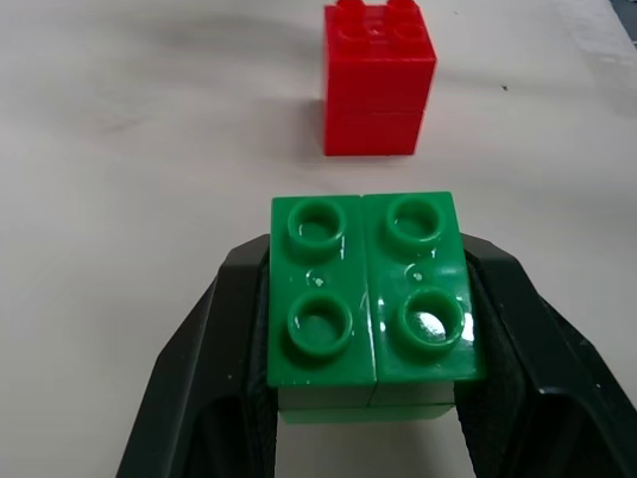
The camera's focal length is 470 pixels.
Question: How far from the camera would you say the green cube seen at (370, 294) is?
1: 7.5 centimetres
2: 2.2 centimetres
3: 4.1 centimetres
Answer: 1

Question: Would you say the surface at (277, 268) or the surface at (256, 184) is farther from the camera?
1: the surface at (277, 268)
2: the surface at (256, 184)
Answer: 2

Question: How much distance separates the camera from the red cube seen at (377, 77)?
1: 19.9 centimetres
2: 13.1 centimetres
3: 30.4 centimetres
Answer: 2

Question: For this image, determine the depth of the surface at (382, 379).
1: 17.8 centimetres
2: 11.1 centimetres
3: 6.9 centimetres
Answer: 3

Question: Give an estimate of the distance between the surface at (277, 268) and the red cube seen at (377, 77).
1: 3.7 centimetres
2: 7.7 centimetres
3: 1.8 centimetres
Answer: 2

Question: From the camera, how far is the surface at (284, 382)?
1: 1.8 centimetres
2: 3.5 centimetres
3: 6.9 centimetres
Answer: 3

